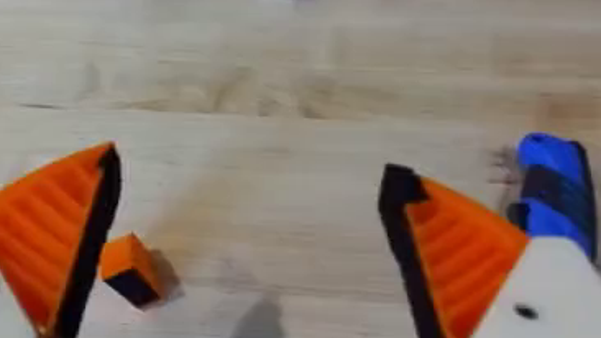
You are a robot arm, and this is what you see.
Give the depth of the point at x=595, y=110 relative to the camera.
18.6 inches
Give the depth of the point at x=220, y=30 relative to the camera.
19.9 inches
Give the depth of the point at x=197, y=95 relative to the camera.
18.8 inches
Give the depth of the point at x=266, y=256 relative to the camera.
16.8 inches
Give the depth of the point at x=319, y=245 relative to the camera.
16.9 inches
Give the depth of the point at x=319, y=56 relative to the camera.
19.4 inches
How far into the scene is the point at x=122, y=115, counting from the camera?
18.6 inches
